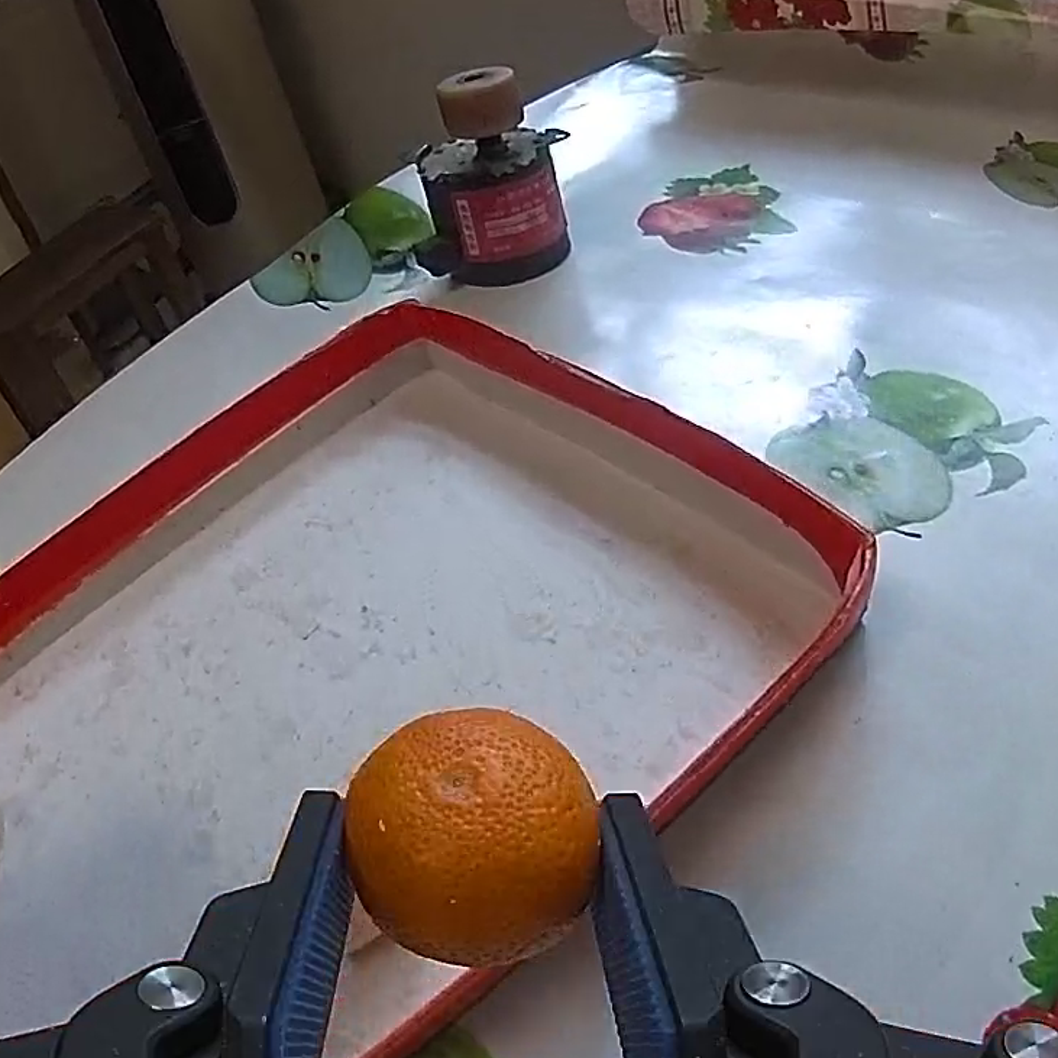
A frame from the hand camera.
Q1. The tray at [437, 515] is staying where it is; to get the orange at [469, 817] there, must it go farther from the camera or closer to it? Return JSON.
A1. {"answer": "farther"}

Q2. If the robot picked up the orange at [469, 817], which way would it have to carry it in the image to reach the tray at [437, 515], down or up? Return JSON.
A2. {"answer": "up"}

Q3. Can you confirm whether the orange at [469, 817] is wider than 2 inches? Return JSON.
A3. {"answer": false}

